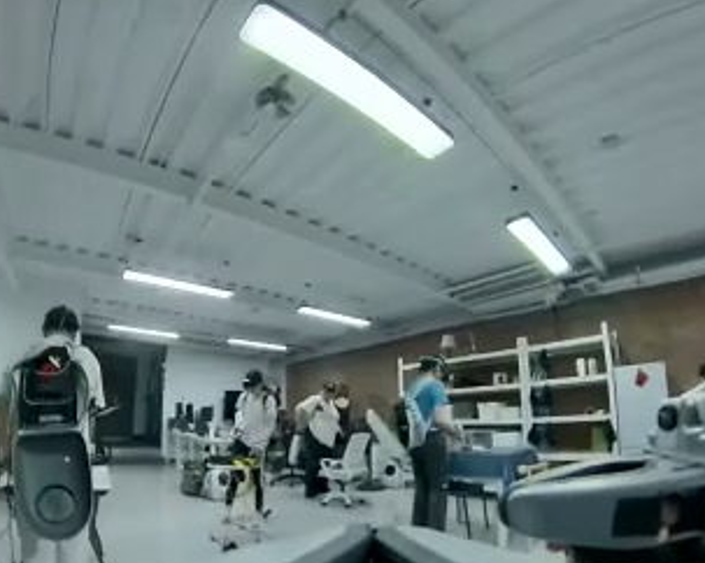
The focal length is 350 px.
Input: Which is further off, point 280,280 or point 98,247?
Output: point 280,280
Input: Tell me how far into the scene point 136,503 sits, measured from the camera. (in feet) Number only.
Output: 9.8
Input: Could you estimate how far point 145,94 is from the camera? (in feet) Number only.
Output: 6.3
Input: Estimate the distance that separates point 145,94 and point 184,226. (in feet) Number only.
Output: 5.1
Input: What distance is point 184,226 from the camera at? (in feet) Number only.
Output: 10.9
